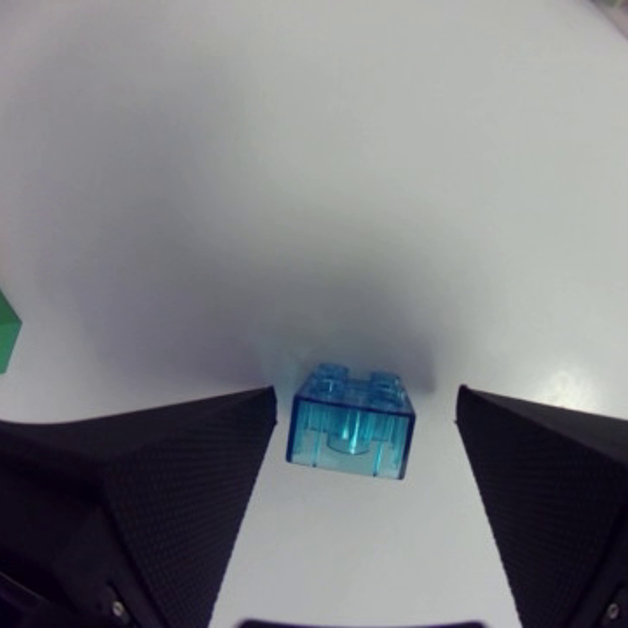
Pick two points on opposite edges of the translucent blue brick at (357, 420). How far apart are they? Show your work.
True span ≈ 3.1 cm
Endpoints: (292, 411), (411, 429)
Span in the image = sqrt((411 - 292)^2 + (429 - 411)^2) = 120 px
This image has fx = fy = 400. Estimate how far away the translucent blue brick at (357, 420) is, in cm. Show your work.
Distance from the camera = focal length * true span / span in the image = 400 * 3.1 / 120 = 10.3 cm
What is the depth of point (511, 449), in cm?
7.8
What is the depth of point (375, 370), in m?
0.127
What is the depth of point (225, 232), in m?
0.127
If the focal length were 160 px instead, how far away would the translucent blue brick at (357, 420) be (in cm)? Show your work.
Distance from the camera = focal length * true span / span in the image = 160 * 3.1 / 120 = 4.1 cm
